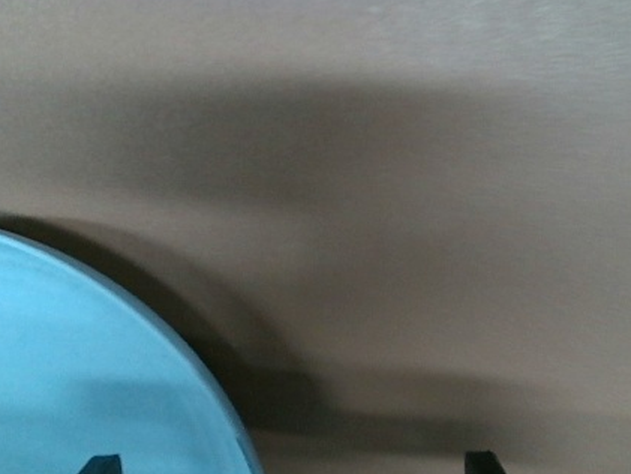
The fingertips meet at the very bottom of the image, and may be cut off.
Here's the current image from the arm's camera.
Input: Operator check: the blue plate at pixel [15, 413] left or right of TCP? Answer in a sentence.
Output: Relative to the gripper, the blue plate at pixel [15, 413] is on the left.
